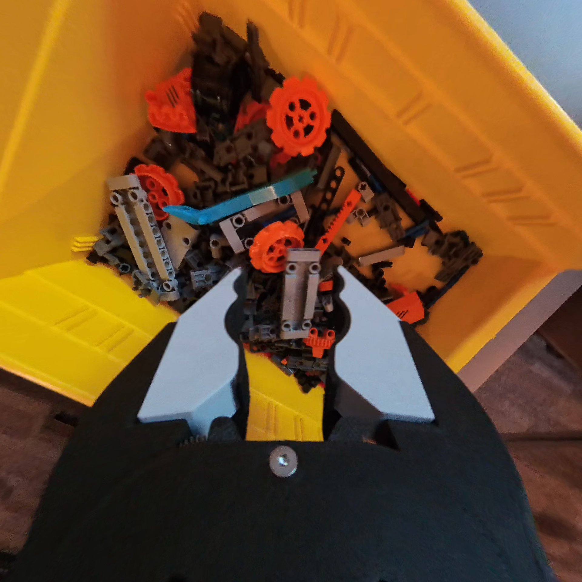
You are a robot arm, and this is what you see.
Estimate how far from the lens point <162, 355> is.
about 7.9 centimeters
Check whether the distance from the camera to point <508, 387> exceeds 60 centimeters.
yes
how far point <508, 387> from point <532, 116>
about 147.6 centimeters
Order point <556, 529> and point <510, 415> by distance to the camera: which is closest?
point <510, 415>
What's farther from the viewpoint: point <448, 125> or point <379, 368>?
point <448, 125>
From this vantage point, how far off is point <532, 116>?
about 9.3 centimeters
